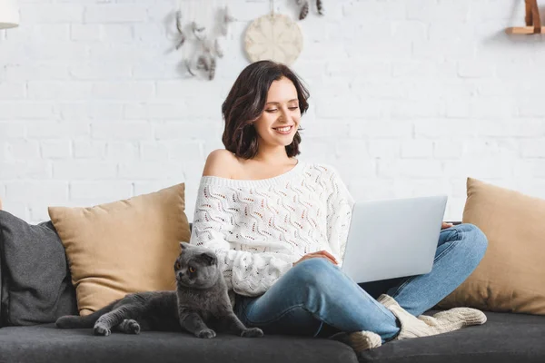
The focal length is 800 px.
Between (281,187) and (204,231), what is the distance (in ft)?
1.04

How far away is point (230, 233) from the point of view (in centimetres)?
250

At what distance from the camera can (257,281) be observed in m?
2.33

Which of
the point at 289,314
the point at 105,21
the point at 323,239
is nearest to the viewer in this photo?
the point at 289,314

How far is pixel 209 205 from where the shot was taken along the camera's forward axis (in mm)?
2490

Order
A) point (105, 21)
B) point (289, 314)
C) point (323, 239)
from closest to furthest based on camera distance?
1. point (289, 314)
2. point (323, 239)
3. point (105, 21)

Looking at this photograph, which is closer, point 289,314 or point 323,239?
point 289,314

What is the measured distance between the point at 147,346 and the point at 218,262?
30cm

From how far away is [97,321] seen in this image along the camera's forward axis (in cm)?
224

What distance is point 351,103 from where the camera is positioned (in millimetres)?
3498

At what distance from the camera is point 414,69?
3496 millimetres

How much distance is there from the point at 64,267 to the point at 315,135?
1.32 m

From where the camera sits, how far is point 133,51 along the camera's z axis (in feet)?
11.4

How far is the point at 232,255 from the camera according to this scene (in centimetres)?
236

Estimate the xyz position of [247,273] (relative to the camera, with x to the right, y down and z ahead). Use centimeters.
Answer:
(-7, 27, 233)

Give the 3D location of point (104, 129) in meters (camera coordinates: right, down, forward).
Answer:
(-0.73, -0.23, 3.50)

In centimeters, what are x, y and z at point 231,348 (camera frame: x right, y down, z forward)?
(-11, 43, 206)

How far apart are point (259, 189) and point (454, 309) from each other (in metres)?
0.71

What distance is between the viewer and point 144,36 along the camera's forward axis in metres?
3.49

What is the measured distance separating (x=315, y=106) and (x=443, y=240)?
1.12m

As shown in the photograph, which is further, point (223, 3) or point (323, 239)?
point (223, 3)

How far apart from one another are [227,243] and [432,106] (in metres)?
1.42

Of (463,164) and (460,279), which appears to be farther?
(463,164)
